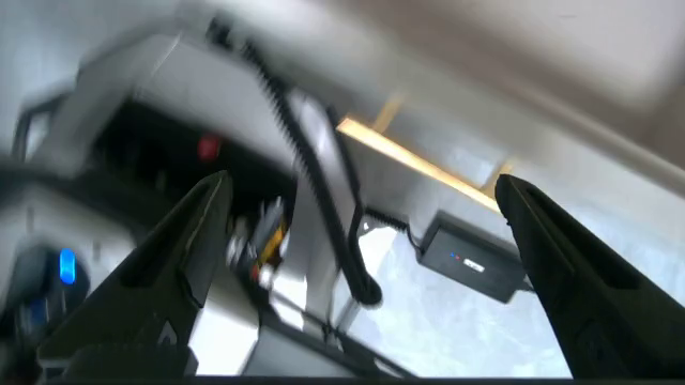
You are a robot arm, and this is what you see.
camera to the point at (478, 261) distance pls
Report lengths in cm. 77.0 cm
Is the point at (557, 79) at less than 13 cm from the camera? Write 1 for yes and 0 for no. 0
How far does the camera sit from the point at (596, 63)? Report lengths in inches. 12.2 in
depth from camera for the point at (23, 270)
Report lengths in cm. 30.4 cm
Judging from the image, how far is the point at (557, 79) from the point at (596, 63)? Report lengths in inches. 1.4 in
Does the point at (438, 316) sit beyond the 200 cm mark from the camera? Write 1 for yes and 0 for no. 0
